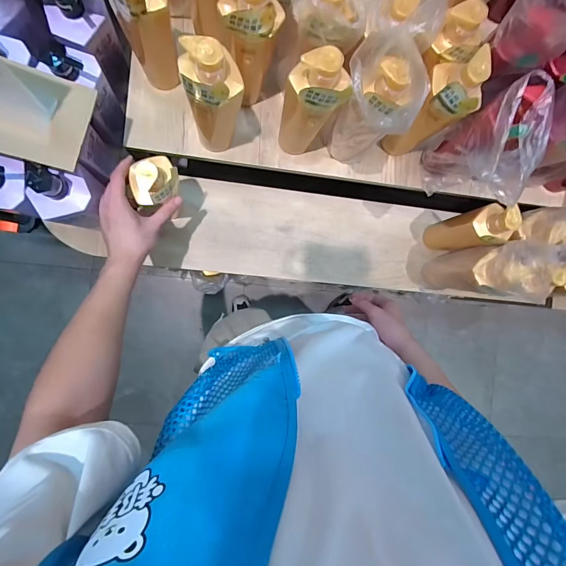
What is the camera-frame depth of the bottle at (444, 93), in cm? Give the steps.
Edge pixels: (381, 140), (491, 70)
Physical span parallel to the image plane ≈ 21.2 cm
Apparent span = √((491 - 381)² + (140 - 70)²) = 130 px
Focal length ≈ 360 px
Distance = focal length × physical span / apparent span = 360 × 21.2 / 130 = 58.7 cm
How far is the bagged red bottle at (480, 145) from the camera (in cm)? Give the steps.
Edge pixels: (424, 191), (554, 84)
Physical span parallel to the image plane ≈ 27.4 cm
Apparent span = √((554 - 424)² + (191 - 84)²) = 168 px
Distance = focal length × physical span / apparent span = 360 × 27.4 / 168 = 58.7 cm
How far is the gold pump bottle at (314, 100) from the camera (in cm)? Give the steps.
Edge pixels: (343, 56), (278, 140)
Physical span parallel to the image plane ≈ 16.4 cm
Apparent span = √((343 - 278)² + (140 - 56)²) = 106 px
Distance = focal length × physical span / apparent span = 360 × 16.4 / 106 = 55.7 cm
